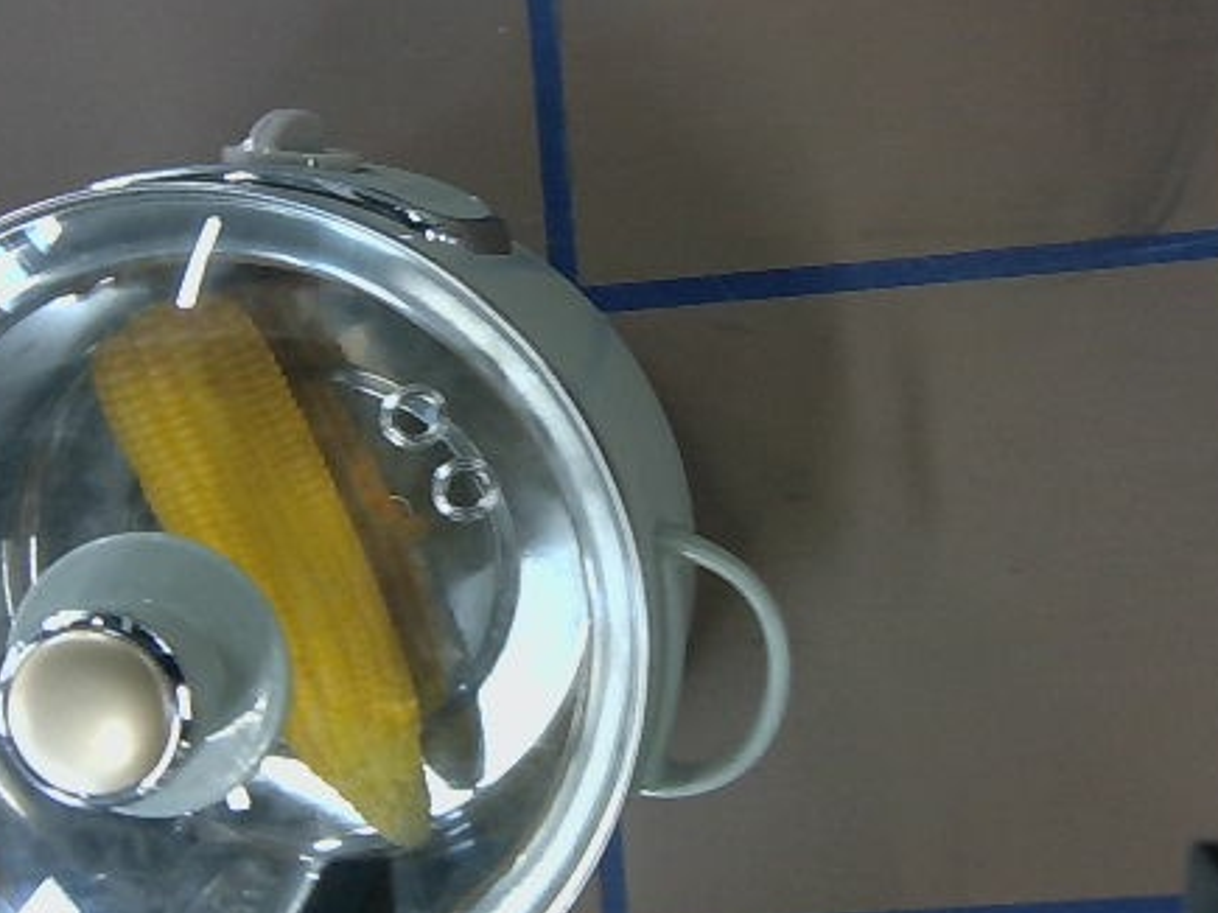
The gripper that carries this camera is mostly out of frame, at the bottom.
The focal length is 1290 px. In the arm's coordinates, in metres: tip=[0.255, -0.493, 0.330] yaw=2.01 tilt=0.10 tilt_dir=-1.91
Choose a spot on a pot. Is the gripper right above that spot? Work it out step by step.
Pot: pixel (82, 740)
Spot straight below the gripper: (779, 599)
Offset right in the picture: about -0.153 m
Offset up in the picture: about -0.019 m
Picture right, in the arm's axes = (cos(yaw), sin(yaw)) = (cos(2.01), sin(2.01)) = (-0.425, 0.905)
Picture up, in the arm's axes = (-sin(yaw), cos(yaw)) = (-0.905, -0.425)
Move = offset right * picture right + offset up * picture up = -0.153 * (-0.425, 0.905) + (-0.019) * (-0.905, -0.425) = (0.082, -0.130) m
Goal = tip + move = (0.255, -0.493) + (0.082, -0.130) = (0.337, -0.623) m
Distance to move = sqrt(0.082^2 + (-0.130)^2) = 0.154 m
Lined up (within 0.02 m)? 0.154 >= 0.02, so no
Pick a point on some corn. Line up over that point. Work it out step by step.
Corn: pixel (208, 424)
Spot straight below the gripper: (779, 599)
Offset right in the picture: about -0.166 m
Offset up in the picture: about 0.046 m
Picture right, in the arm's axes = (cos(yaw), sin(yaw)) = (cos(2.01), sin(2.01)) = (-0.425, 0.905)
Picture up, in the arm's axes = (-sin(yaw), cos(yaw)) = (-0.905, -0.425)
Move = offset right * picture right + offset up * picture up = -0.166 * (-0.425, 0.905) + 0.046 * (-0.905, -0.425) = (0.029, -0.170) m
Goal = tip + move = (0.255, -0.493) + (0.029, -0.170) = (0.284, -0.663) m
Distance to move = sqrt(0.029^2 + (-0.170)^2) = 0.172 m
Lined up to begin with (within 0.02 m)? 0.172 >= 0.02, so no
